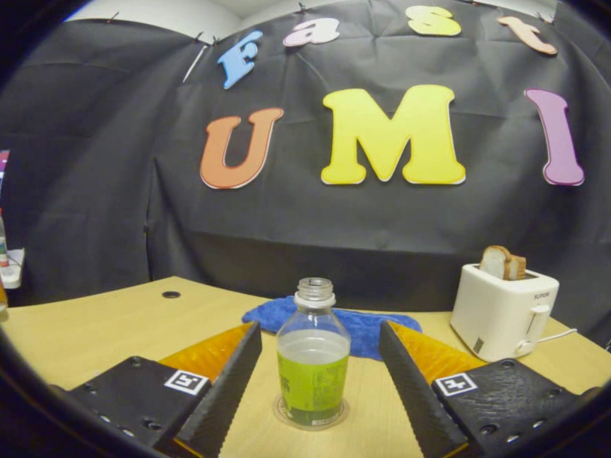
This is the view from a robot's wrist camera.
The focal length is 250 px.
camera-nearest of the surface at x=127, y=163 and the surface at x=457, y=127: surface at x=457, y=127
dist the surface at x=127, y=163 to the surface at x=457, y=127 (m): 1.25
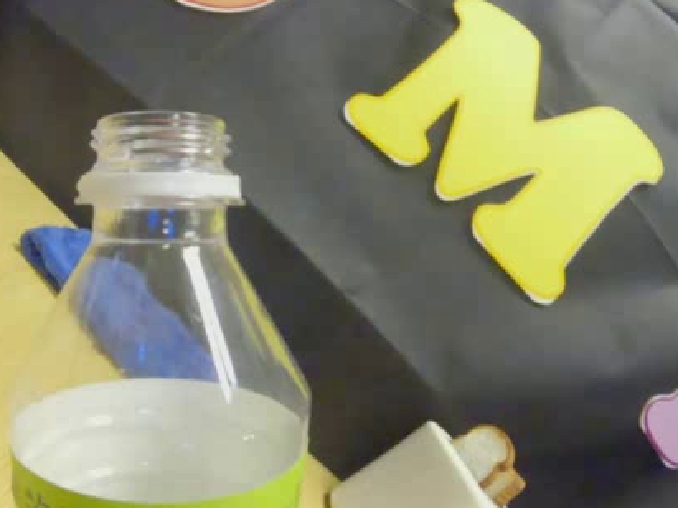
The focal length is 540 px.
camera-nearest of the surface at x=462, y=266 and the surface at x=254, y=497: surface at x=254, y=497
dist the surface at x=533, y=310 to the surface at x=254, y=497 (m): 0.59
